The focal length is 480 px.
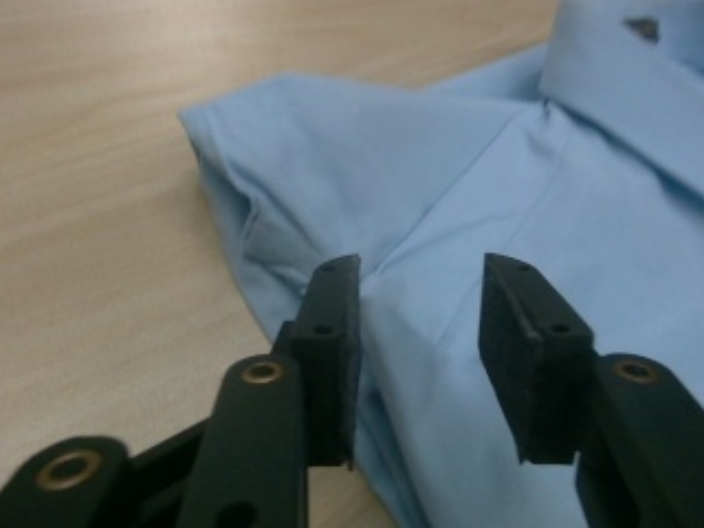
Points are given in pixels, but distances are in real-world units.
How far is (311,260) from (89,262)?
6.8cm

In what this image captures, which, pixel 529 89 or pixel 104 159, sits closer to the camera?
pixel 104 159

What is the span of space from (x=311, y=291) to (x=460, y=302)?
0.064m

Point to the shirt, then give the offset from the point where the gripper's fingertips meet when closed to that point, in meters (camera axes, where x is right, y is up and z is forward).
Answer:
[592, 254], offset (0.073, 0.011, 0.058)

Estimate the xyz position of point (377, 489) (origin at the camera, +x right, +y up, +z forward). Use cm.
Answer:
(0.6, -5.1, 10.8)

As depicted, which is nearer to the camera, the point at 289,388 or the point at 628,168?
the point at 289,388

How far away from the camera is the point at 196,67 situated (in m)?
0.199

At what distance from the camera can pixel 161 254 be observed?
0.503ft

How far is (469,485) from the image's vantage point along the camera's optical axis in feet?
0.320

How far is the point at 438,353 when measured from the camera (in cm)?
11.7

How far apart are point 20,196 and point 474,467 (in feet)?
0.504

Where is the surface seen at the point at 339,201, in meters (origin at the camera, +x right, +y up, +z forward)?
(-0.004, 0.019, 0.147)

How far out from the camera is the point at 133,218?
15.8 centimetres

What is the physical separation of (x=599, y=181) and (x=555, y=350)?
5.54 inches

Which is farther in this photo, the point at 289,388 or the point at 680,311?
the point at 680,311

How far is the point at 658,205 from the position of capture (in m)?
0.186

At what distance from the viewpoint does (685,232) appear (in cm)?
18.3

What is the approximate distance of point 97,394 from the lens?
0.421ft
